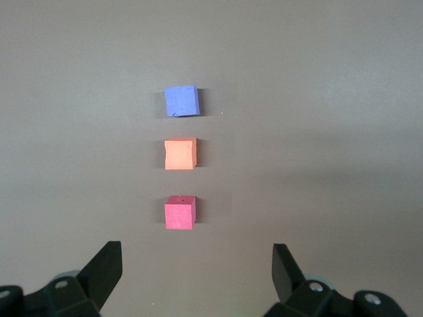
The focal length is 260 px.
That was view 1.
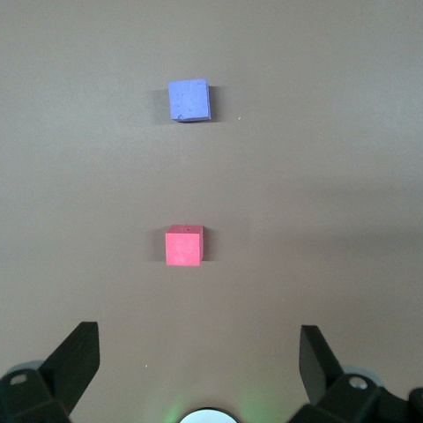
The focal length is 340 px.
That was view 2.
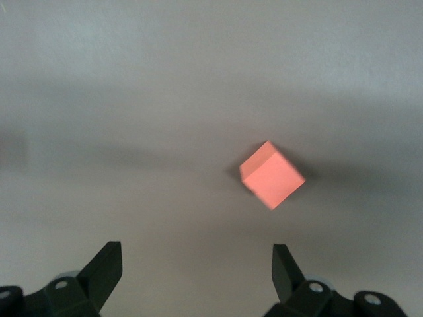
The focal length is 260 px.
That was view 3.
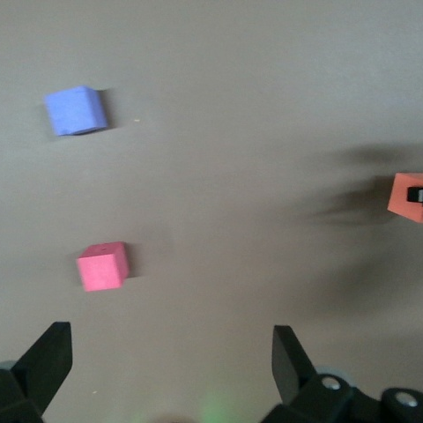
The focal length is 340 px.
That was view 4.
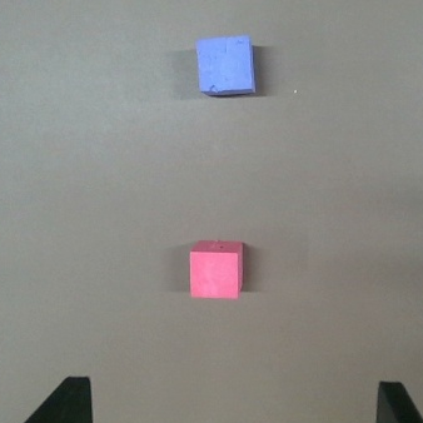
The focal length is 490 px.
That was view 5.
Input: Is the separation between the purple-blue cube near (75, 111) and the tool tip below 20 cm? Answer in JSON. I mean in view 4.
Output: {"result": false}
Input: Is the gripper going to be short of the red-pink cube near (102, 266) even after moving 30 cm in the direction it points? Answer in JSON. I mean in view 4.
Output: {"result": true}
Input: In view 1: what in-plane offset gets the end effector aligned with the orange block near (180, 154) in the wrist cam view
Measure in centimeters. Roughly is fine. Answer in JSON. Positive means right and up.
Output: {"right_cm": -6, "up_cm": 4}
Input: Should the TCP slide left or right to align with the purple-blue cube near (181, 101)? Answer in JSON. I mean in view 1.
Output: {"result": "left"}
